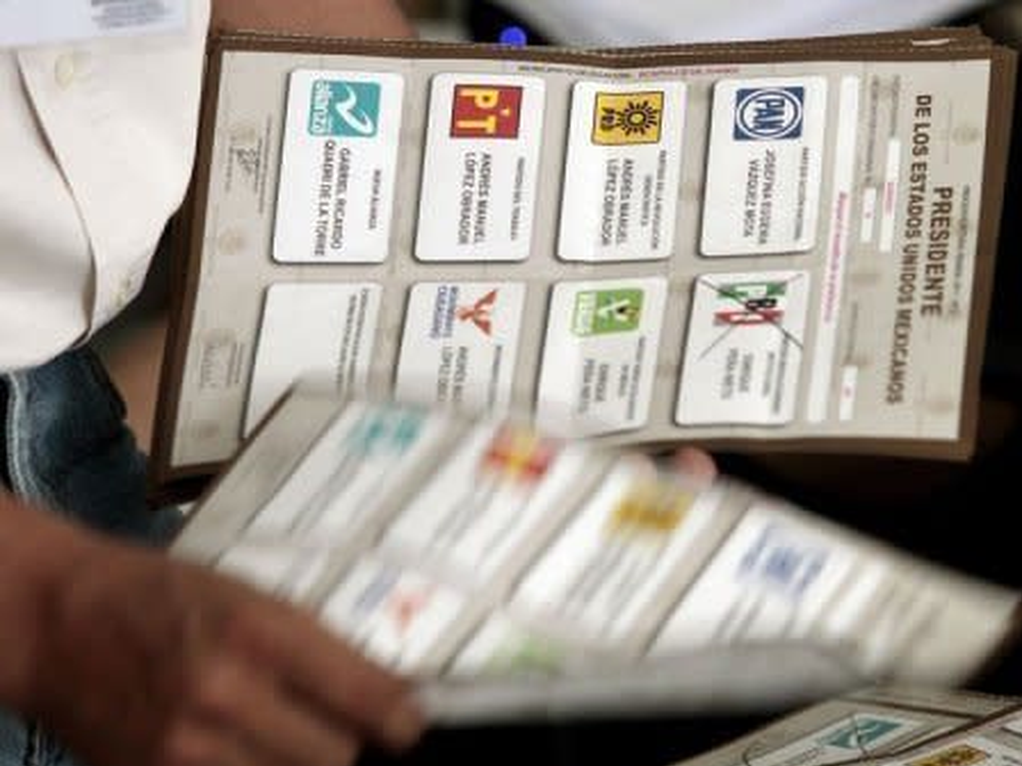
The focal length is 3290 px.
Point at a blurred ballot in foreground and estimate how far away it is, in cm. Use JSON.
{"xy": [571, 571], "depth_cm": 99.0}
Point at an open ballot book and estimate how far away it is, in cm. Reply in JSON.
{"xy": [598, 240], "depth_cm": 117.9}
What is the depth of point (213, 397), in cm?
115.1
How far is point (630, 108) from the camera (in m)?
1.174
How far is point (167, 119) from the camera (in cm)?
114.4
